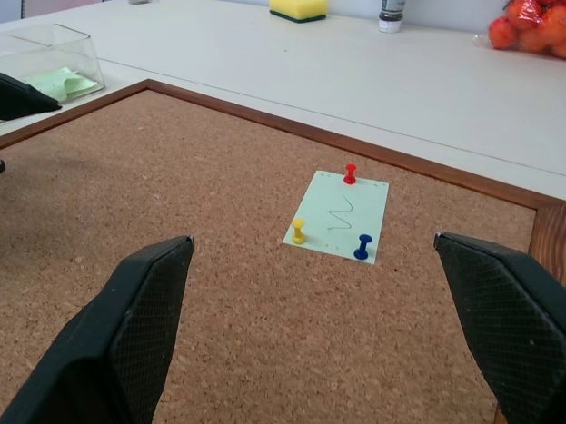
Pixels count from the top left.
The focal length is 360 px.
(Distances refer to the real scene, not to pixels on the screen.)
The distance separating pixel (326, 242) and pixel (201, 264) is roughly 0.07 metres.
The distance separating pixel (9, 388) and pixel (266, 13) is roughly 0.69 metres.
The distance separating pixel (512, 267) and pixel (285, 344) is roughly 0.10 metres.
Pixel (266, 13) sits 0.66 metres from the camera.
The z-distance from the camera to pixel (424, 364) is 0.14 metres.
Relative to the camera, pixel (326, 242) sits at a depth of 0.20 metres.
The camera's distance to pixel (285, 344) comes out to 0.15 metres.
